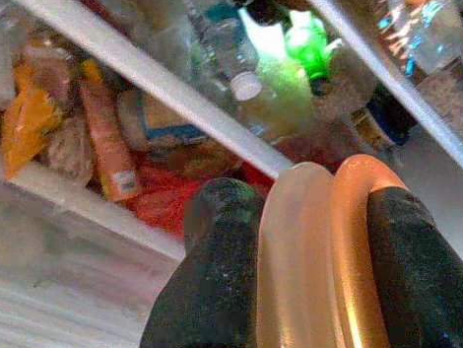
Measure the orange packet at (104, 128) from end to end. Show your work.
Physical size ≈ 14.3 cm
Edges: (91, 80), (124, 199)
Apparent size = √((124 - 91)² + (199 - 80)²) = 123 px
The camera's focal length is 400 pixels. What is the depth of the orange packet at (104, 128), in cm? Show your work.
Depth = focal length · physical size / apparent size = 400 · 14.3 / 123 = 46.5 cm
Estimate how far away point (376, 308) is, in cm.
7.1
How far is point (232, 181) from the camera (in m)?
0.10
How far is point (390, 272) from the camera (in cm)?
7.0
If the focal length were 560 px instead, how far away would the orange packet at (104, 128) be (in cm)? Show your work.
Depth = focal length · physical size / apparent size = 560 · 14.3 / 123 = 65.1 cm
